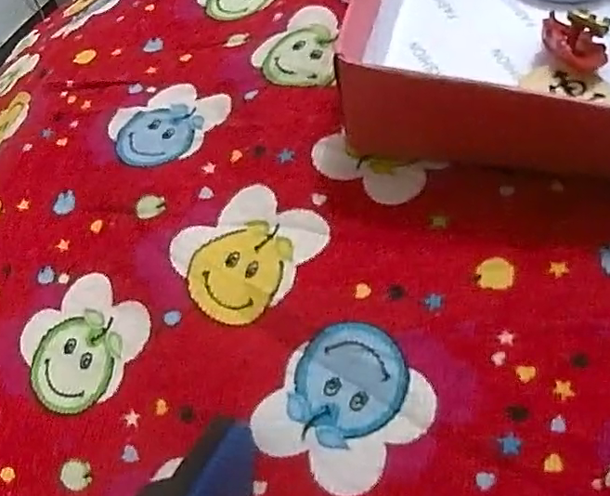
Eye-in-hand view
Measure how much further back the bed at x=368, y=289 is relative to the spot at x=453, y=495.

2.8 centimetres

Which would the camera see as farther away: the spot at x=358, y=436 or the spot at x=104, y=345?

The spot at x=104, y=345

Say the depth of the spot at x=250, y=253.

14.6 centimetres

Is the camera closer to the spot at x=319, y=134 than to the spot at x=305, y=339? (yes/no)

No

